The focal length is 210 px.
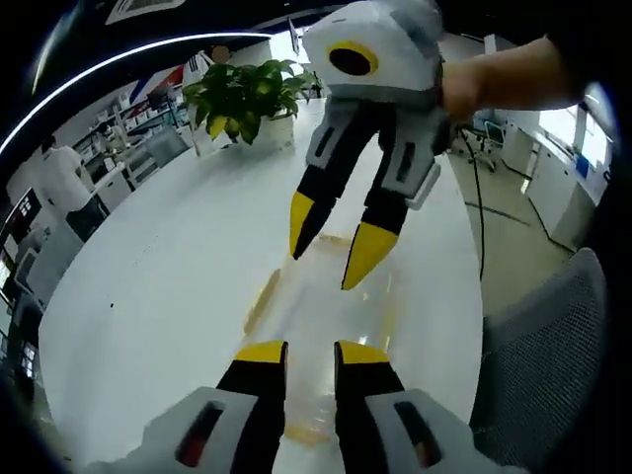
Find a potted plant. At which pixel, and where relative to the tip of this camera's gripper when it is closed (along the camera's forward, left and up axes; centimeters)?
(237, 99), offset (29.8, 19.3, 42.8)

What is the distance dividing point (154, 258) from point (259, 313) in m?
0.282

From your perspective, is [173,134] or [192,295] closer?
[192,295]

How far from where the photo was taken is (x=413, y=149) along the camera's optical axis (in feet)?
0.347

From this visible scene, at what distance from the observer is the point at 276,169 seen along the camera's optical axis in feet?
1.657

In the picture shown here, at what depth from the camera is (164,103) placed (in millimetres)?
2526

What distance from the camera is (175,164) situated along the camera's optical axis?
2.518ft

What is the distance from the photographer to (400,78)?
0.257 feet

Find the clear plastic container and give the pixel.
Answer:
(326, 326)

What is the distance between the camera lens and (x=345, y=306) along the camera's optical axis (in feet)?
0.779

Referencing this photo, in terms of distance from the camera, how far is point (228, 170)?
0.556 meters

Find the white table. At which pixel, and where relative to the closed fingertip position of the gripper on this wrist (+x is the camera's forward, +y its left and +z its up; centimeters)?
(148, 296), offset (15.0, 28.4, -4.0)

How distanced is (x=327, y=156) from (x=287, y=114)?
494 millimetres

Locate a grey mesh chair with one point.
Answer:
(553,365)

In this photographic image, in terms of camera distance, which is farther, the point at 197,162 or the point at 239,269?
the point at 197,162

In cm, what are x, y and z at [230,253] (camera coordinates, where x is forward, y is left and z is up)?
(32.0, 13.2, -1.4)

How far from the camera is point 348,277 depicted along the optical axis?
5.16 inches

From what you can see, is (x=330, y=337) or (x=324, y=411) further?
(x=330, y=337)

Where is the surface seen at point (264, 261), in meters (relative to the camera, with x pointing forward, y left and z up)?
(0.301, 0.071, -0.024)

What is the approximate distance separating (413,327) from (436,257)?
0.386 ft

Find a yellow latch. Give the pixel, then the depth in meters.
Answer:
(262, 301), 0.249 meters

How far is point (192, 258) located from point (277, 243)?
0.160m
